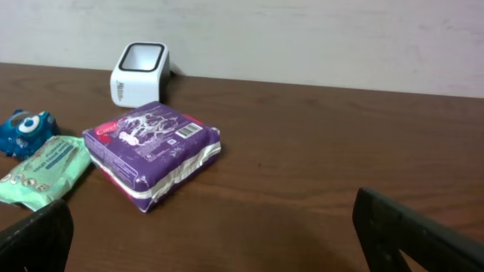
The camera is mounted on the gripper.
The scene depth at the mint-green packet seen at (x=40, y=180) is 31 cm.
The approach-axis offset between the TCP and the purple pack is 20 cm.
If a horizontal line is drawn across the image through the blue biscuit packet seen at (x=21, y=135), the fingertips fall below it.
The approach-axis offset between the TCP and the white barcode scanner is 38 cm.
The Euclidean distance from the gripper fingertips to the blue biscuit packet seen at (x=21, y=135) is 34 cm.
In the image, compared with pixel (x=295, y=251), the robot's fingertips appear higher.
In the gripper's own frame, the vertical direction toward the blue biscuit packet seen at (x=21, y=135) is down.
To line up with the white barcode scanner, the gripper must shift left.
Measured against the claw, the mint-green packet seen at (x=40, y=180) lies left.
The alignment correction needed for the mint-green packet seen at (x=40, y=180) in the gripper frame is 18 cm to the left and 12 cm down.
